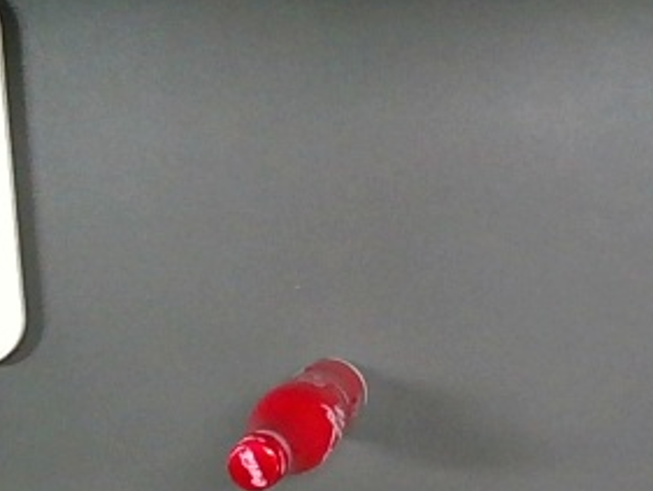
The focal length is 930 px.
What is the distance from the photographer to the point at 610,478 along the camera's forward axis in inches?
23.30

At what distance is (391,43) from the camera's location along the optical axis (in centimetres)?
61.0

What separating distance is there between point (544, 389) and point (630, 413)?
6.0 centimetres

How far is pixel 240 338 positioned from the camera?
63.9 cm

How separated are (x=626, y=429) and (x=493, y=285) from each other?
0.13 m

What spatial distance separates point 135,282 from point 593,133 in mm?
323

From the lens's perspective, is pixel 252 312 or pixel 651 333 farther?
pixel 252 312

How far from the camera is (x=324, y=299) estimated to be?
0.63 m

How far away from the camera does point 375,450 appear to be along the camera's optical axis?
624 millimetres

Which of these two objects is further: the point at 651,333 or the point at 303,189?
the point at 303,189

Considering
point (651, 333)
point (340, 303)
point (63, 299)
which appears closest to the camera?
point (651, 333)

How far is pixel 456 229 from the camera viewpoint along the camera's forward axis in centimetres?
60.6

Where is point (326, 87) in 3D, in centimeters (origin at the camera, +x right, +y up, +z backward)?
(0.1, 10.4, -62.1)

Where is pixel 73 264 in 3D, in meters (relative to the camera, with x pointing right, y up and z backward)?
(-0.169, -0.014, -0.664)

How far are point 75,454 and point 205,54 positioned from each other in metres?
0.29

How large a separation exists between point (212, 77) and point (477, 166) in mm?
185

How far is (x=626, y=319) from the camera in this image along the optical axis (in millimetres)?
584

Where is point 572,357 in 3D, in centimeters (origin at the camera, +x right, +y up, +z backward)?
(16.2, -7.4, -59.3)

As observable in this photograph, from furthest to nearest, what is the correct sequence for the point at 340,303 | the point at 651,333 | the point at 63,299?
1. the point at 63,299
2. the point at 340,303
3. the point at 651,333

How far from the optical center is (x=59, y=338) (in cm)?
66.9

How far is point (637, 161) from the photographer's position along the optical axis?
0.58 meters

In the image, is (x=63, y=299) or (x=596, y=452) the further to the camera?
(x=63, y=299)

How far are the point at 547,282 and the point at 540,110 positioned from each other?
4.43 inches
